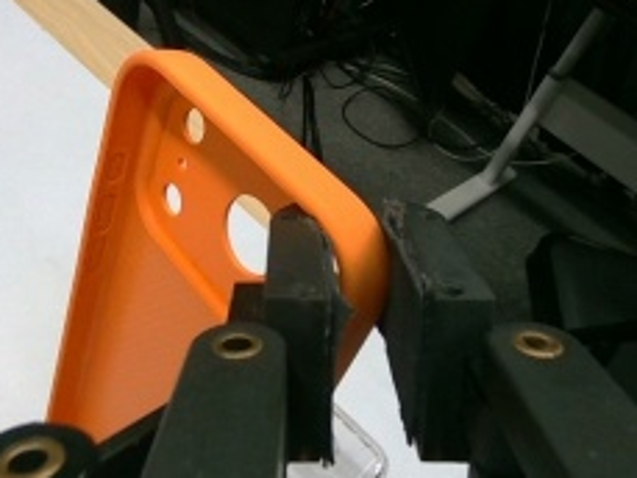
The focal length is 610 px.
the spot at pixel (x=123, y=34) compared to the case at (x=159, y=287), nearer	the case at (x=159, y=287)
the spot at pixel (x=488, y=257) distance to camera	61.0 in
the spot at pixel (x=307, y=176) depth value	3.5 in
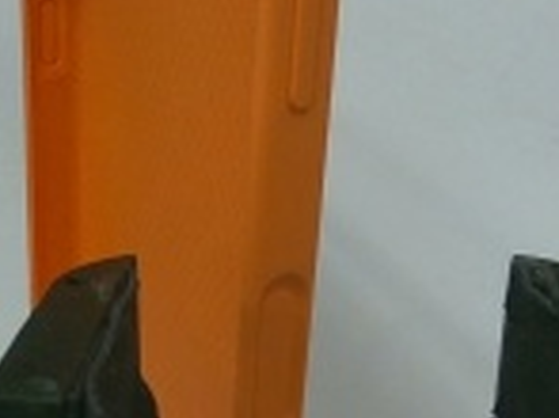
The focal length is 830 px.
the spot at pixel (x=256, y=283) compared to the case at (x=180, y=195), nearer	the spot at pixel (x=256, y=283)
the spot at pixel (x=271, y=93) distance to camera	4.2 in
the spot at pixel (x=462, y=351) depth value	10.3 in
